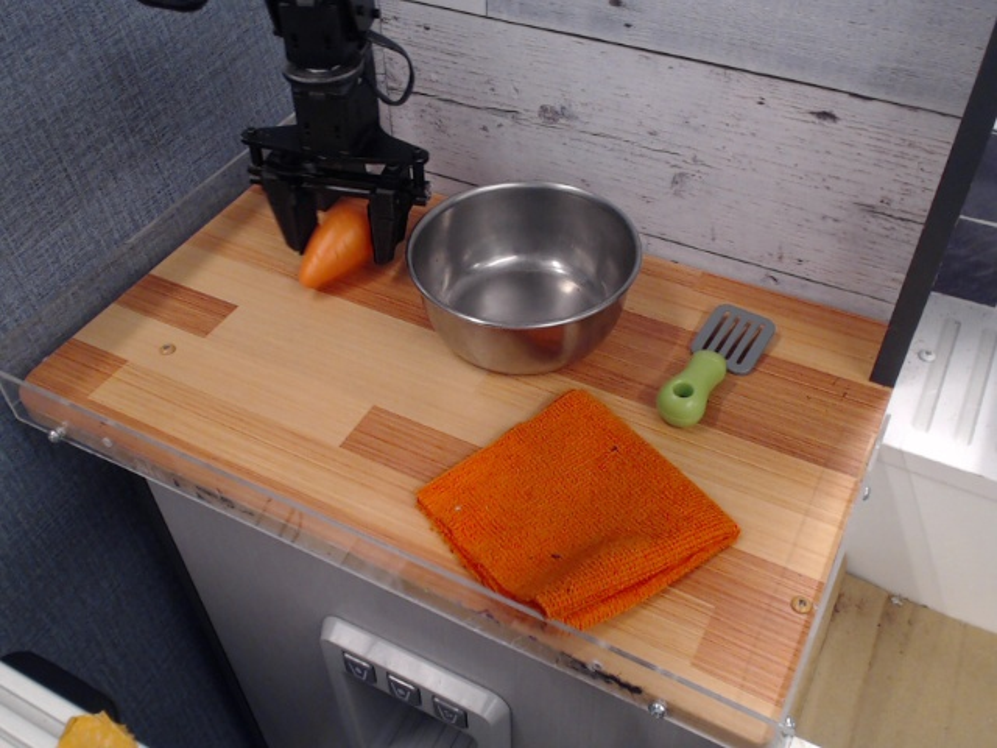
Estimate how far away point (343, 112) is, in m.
0.470
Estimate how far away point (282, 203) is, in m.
0.514
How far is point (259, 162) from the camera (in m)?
0.514
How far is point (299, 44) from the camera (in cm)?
44.9
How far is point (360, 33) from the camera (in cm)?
45.1
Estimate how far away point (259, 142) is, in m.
0.499
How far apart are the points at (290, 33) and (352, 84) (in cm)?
4.0
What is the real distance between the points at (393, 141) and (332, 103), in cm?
4.3
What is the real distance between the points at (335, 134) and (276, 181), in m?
0.048
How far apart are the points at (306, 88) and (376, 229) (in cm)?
8.6
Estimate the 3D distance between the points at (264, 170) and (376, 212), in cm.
6.5
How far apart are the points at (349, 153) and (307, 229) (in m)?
0.074
